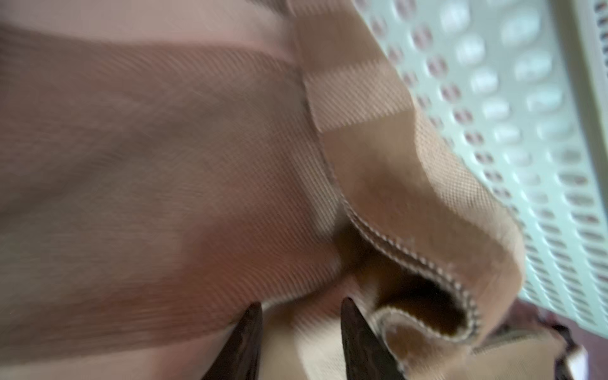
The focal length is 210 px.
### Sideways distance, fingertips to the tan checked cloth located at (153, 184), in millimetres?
Left: 60 millimetres.

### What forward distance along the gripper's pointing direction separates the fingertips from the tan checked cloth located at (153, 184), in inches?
0.6 inches.

